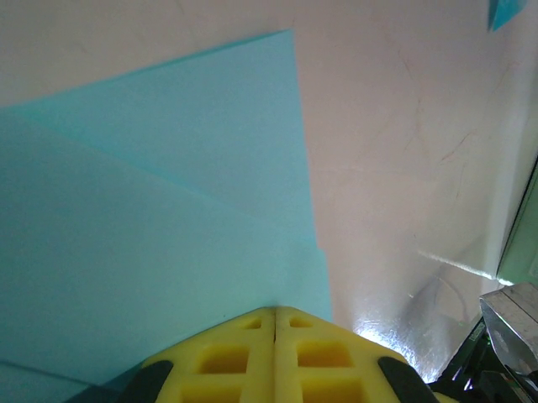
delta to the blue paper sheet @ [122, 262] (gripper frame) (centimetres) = left by 3, up by 4, back by 2
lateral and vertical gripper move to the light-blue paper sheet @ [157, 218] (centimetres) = left by 2, up by 4
